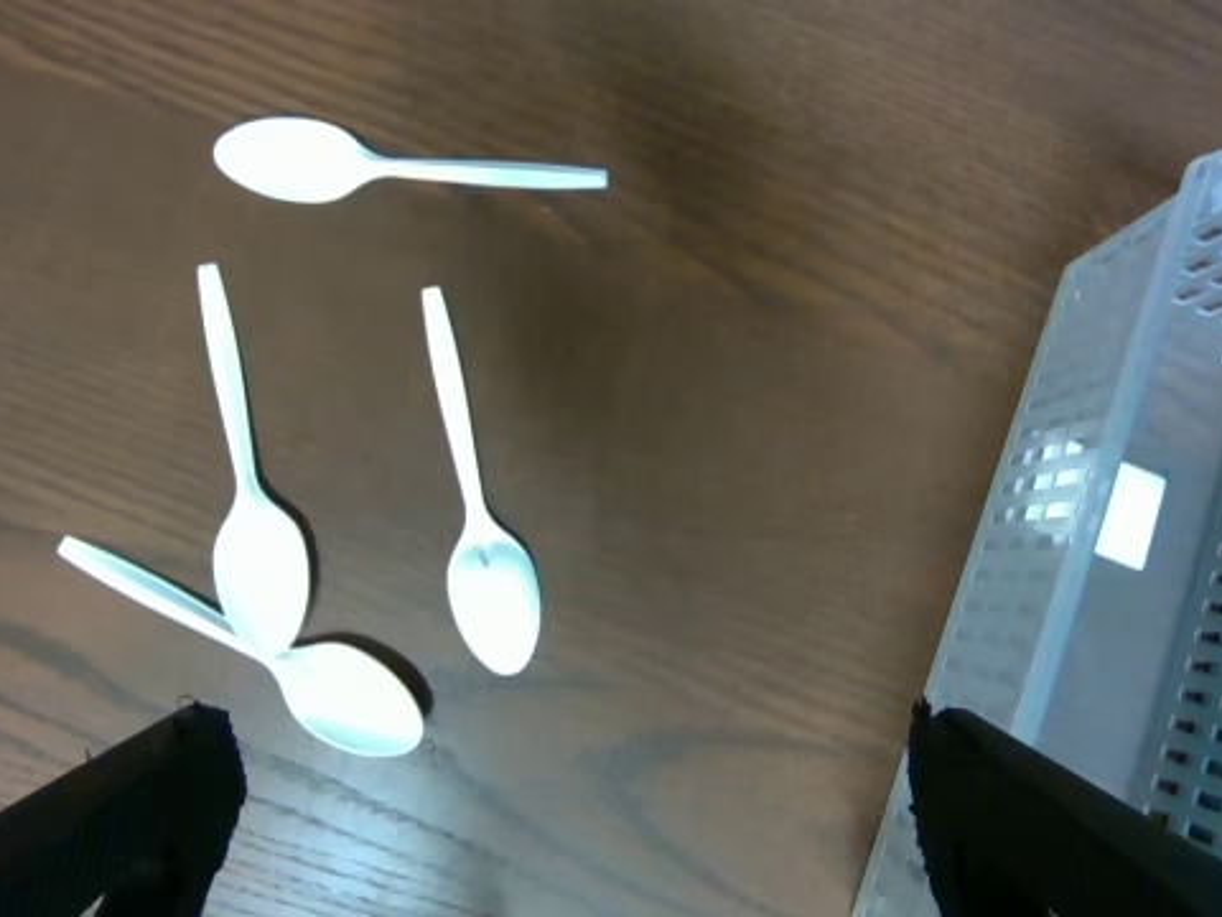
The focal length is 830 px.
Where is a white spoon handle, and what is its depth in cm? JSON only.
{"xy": [212, 294], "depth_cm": 35.6}
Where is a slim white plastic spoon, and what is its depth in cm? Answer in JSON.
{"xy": [347, 699], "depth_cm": 33.7}
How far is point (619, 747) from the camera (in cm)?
35.0
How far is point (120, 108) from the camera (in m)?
0.362
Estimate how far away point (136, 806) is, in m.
0.079
